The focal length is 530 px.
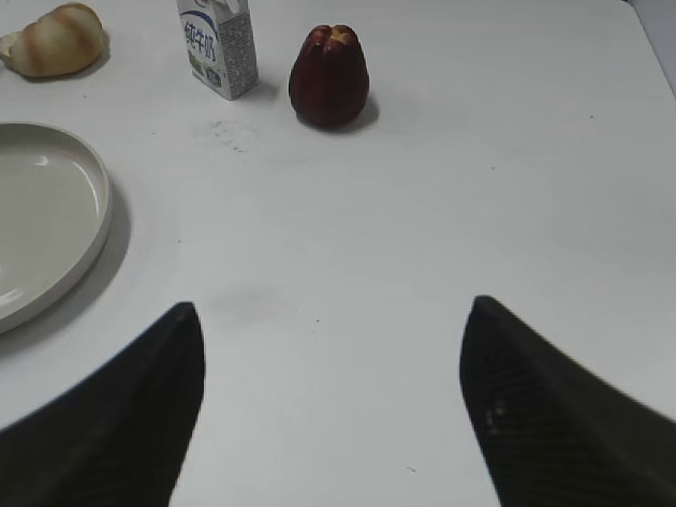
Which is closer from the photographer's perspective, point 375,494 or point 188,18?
point 375,494

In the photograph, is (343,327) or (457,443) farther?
(343,327)

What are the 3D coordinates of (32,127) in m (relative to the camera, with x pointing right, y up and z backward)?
(-0.259, 0.108, -0.449)

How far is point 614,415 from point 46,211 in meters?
0.451

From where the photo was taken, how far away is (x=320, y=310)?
37.5 cm

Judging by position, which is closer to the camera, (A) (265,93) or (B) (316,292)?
(B) (316,292)

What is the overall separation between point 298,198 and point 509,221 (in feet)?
0.559

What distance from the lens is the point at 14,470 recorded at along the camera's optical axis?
0.203ft

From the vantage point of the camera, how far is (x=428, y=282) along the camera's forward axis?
0.385m

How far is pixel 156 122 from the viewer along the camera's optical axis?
50.6 centimetres

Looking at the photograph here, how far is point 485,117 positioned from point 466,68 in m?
0.078

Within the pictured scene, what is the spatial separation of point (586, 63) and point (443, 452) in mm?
423

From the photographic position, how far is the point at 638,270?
0.381 m

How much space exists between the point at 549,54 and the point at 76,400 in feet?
1.906

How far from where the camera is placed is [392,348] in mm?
357

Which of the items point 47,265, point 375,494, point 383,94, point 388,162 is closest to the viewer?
point 375,494

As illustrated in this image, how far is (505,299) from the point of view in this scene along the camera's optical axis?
14.75 inches

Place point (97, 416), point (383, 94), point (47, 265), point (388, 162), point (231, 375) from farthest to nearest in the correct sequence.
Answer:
point (383, 94)
point (388, 162)
point (47, 265)
point (231, 375)
point (97, 416)

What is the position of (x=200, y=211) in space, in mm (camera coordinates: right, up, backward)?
(-114, 35, -434)

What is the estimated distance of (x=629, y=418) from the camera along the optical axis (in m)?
0.076

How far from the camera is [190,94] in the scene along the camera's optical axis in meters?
0.529

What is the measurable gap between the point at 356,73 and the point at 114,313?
0.274m

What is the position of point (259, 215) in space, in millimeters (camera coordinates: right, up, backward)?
(-64, 31, -429)
